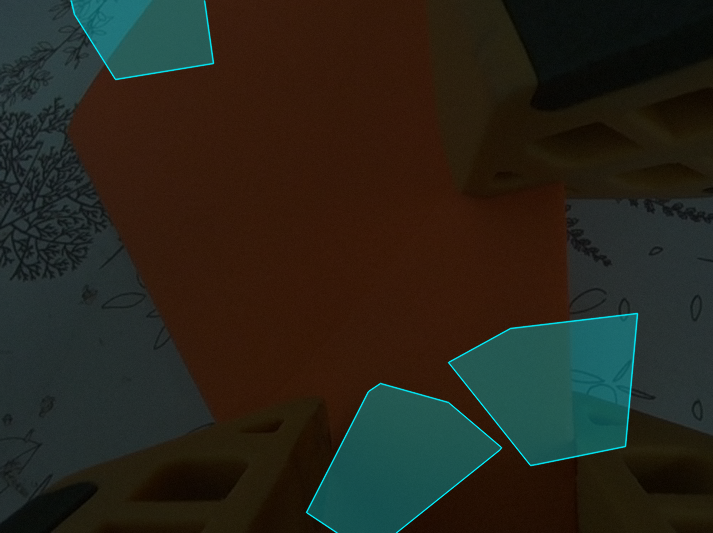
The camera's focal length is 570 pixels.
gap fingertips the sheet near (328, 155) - 2 in
